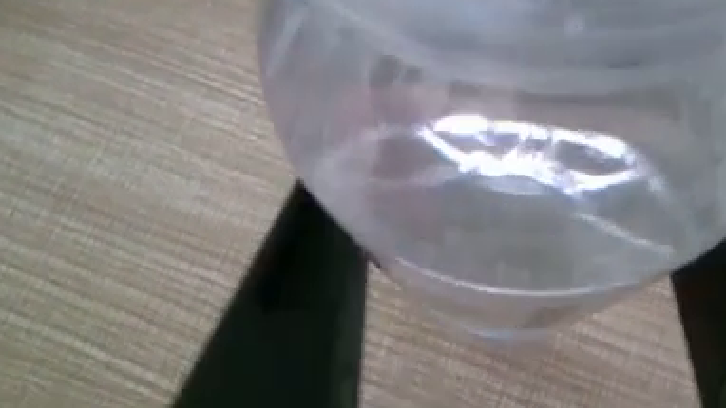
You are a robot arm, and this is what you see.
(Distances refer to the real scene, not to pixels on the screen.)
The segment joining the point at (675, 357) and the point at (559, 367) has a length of 35 mm.
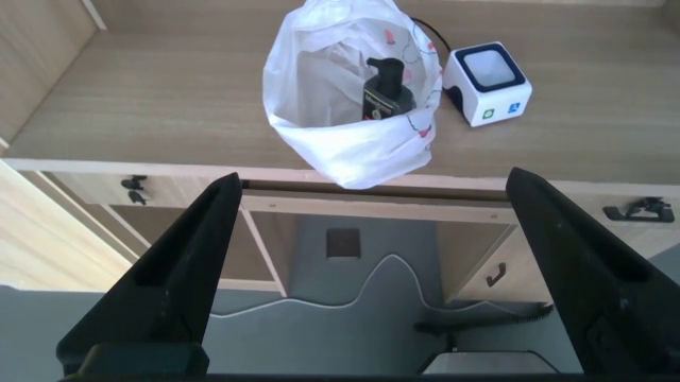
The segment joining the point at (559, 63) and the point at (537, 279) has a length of 504 mm.
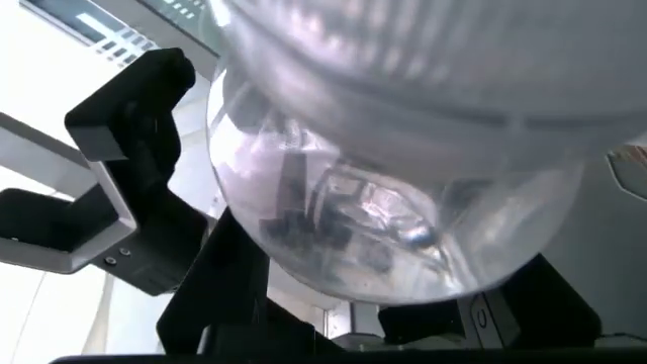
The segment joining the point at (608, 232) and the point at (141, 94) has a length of 1455 mm.
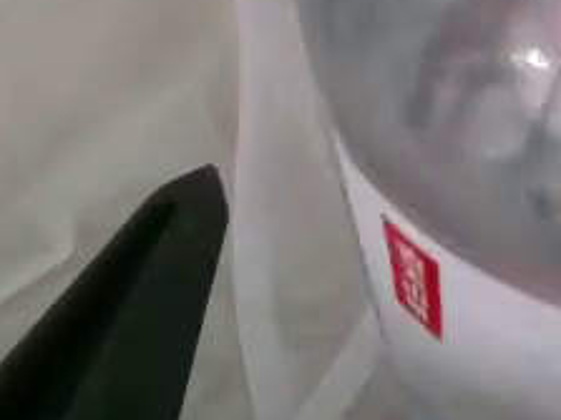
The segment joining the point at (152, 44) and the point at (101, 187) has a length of 47 mm.
